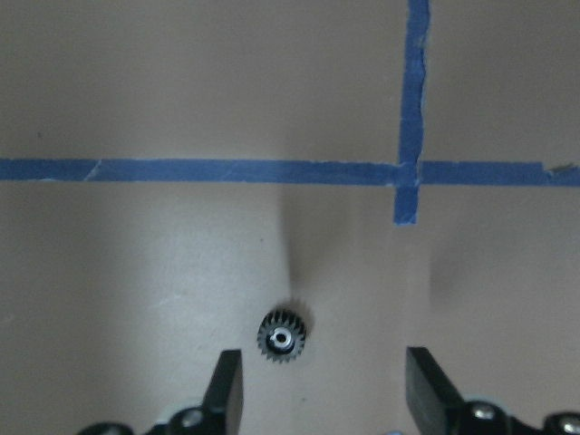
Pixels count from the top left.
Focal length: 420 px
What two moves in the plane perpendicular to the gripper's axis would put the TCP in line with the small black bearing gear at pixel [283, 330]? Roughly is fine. Left by 16 mm / up by 3 mm.
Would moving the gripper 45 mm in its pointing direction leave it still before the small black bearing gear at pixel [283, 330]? No.
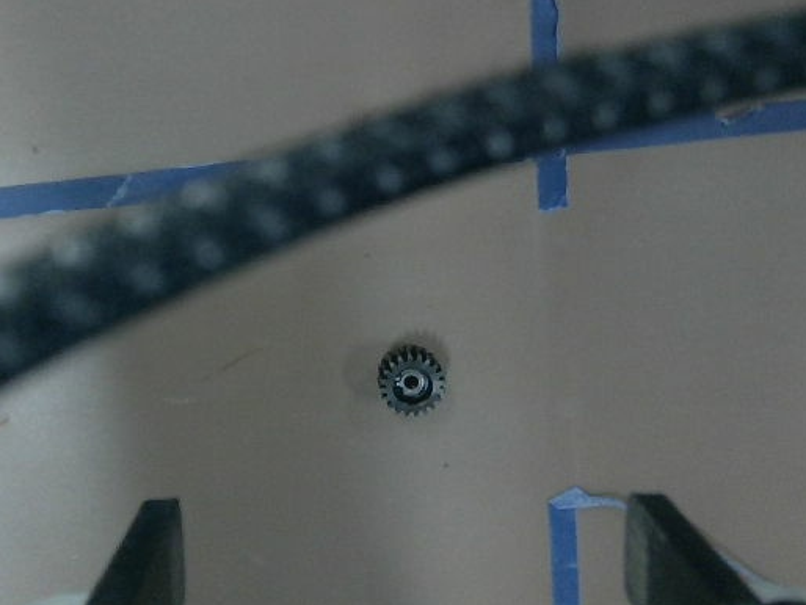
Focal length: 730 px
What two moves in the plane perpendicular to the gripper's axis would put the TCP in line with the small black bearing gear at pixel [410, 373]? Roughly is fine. Right by 9 mm / up by 7 mm.
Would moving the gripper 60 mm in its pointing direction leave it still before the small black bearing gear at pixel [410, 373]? Yes.
